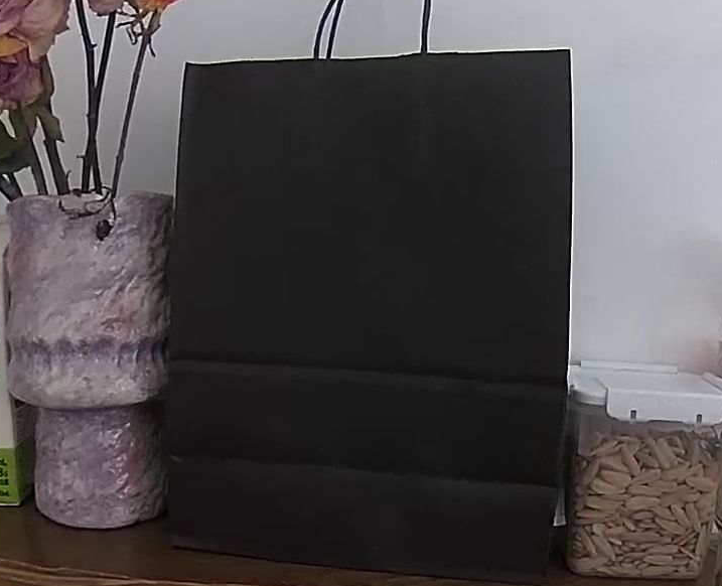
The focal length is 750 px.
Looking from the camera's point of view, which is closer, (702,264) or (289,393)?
(289,393)

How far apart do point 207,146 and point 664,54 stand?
337 mm

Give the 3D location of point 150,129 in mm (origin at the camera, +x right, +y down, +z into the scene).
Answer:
(-164, -135, 576)

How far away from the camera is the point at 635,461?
42.8 centimetres

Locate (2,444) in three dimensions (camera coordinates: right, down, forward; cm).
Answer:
(-27.7, 11.1, 52.4)

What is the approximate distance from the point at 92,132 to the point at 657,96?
1.301 ft

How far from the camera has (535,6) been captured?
1.724 ft

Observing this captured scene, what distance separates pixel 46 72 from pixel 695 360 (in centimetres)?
48.8

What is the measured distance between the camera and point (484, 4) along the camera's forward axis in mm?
531

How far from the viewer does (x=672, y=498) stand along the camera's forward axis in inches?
16.78

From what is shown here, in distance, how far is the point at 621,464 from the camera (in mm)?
431

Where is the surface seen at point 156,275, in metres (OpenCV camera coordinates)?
(-0.140, -0.014, 0.505)

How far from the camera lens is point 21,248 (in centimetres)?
48.0

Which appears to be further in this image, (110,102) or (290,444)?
(110,102)

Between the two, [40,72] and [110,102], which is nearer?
[40,72]

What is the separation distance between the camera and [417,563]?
1.470 ft

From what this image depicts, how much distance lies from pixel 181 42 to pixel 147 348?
251mm

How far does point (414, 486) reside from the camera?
1.468ft

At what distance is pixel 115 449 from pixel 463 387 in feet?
0.813

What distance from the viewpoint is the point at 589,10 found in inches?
20.43

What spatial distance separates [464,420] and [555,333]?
0.247ft
